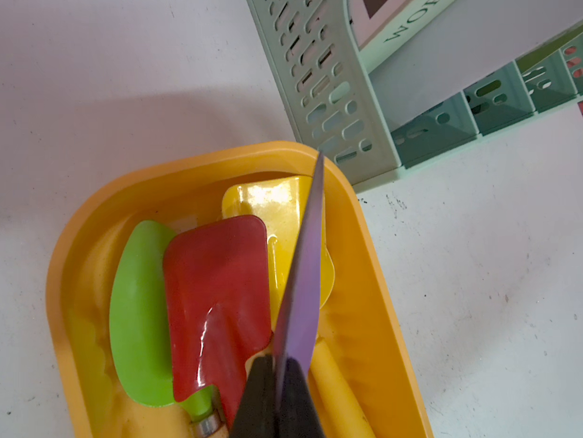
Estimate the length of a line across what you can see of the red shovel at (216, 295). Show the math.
Real size ≈ 10.2 cm
Endpoints: (213, 223), (222, 408)
Size in pixels = √((222 − 213)² + (408 − 223)²) = 185 px
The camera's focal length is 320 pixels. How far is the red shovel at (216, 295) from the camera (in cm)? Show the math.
Depth = focal length × real size ÷ size in pixels = 320 × 10.2 ÷ 185 = 17.6 cm
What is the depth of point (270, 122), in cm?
25.7
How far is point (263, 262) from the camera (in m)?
0.189
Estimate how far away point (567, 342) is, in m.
0.362
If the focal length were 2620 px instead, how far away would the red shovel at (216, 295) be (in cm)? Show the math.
Depth = focal length × real size ÷ size in pixels = 2620 × 10.2 ÷ 185 = 144.5 cm
